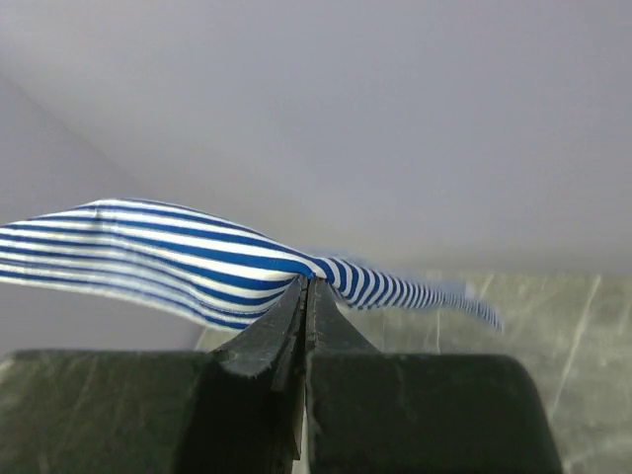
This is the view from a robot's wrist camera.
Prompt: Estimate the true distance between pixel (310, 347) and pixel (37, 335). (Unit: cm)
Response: 81.7 centimeters.

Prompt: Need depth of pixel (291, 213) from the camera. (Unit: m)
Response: 0.724 meters.

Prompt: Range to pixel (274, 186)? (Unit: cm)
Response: 66.8 centimeters.

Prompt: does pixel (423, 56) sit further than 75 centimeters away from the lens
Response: No.

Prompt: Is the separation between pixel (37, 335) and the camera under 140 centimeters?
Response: Yes.

